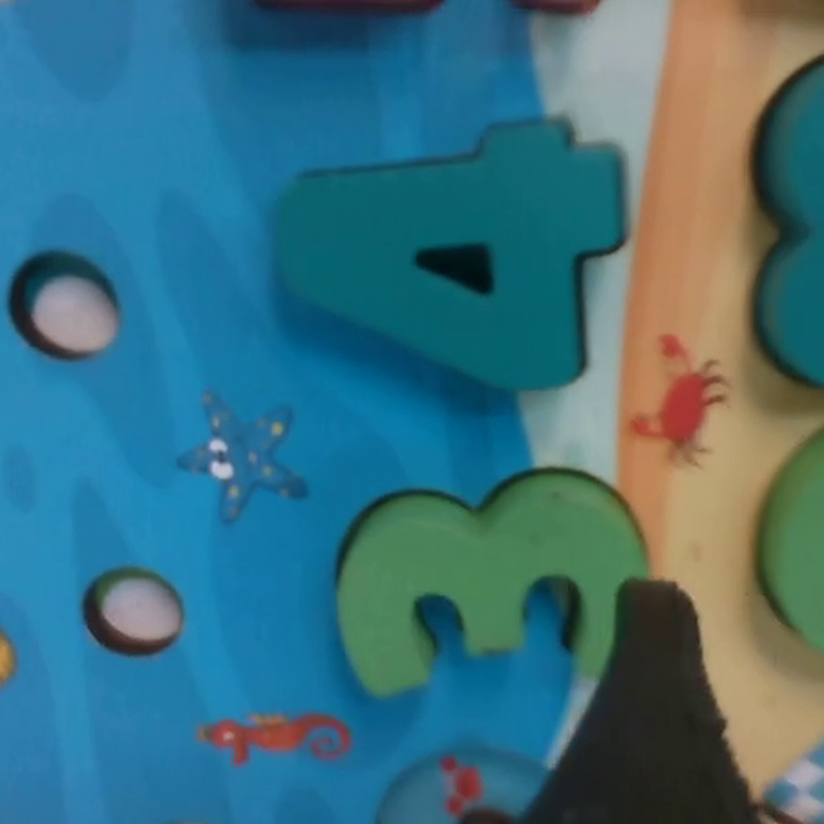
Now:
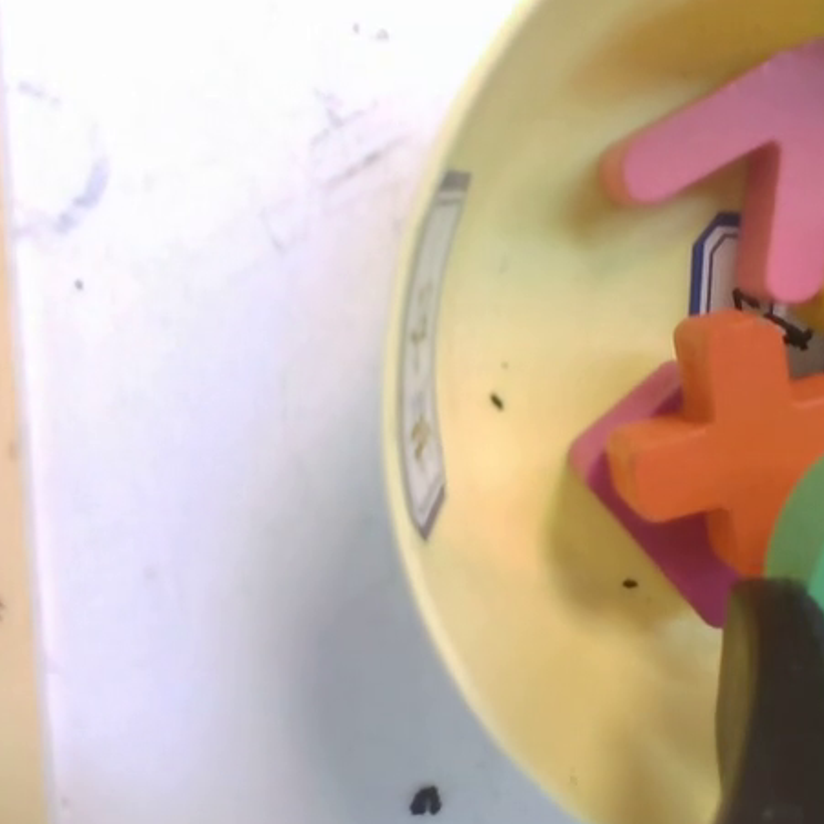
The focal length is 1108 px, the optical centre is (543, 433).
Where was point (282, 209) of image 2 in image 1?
out of view
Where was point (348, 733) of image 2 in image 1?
out of view
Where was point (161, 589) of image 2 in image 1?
out of view
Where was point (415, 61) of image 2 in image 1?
out of view
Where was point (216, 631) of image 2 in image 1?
out of view
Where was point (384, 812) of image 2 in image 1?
out of view
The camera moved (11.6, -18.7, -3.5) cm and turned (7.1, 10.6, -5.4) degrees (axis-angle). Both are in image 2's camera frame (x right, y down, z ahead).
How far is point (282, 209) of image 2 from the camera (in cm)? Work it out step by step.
Same point in image 1: out of view, so can't triangulate
Depth ~ 14.7 cm
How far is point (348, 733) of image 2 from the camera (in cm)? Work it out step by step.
Same point in image 1: out of view, so can't triangulate
Depth ~ 16.1 cm
